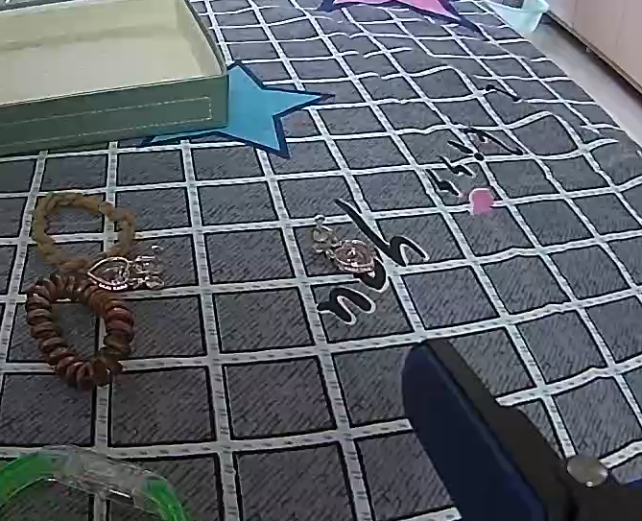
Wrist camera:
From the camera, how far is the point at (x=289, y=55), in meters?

0.445 m

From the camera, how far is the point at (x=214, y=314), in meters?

0.243 m

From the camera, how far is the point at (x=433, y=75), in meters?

0.433 m

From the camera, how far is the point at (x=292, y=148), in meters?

0.342 m

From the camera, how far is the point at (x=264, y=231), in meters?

0.284 m

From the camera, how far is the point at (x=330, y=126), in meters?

0.368 m

